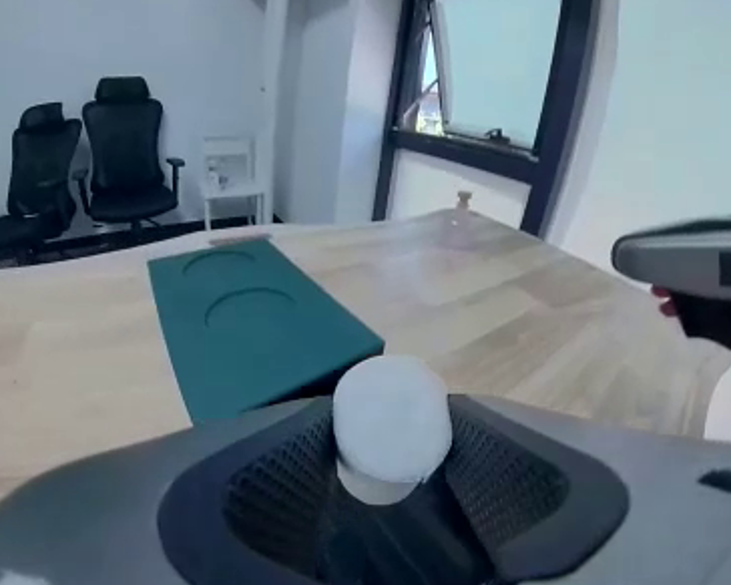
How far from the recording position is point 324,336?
0.824 ft

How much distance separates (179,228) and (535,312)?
2.58m

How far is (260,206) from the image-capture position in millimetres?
2077

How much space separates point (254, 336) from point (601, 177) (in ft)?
3.77

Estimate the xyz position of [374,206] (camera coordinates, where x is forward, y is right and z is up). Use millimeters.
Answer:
(1780, 50, 522)

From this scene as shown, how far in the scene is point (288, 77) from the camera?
193.1 cm

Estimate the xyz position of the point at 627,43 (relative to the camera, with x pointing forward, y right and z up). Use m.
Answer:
(0.565, 0.837, 0.788)

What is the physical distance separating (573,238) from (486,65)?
0.96m

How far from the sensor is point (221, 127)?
2.02m

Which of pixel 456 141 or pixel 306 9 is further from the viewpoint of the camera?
pixel 306 9

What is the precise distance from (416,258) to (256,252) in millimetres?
304

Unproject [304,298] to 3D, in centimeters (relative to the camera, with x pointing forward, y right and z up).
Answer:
(29.4, -5.9, -0.6)

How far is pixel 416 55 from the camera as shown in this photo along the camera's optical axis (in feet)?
4.26

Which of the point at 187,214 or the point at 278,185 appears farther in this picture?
the point at 278,185

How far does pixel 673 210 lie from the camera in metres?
0.65

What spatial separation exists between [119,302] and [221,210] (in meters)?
2.33

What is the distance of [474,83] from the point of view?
128.3 centimetres

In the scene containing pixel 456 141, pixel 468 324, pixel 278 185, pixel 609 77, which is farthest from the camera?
pixel 278 185

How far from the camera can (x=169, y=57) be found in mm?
1544

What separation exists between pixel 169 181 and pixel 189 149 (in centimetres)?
29.0

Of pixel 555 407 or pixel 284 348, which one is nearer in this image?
pixel 284 348

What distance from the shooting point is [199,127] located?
6.338 feet

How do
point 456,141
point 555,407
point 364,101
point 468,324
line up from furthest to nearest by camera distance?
1. point 364,101
2. point 456,141
3. point 468,324
4. point 555,407
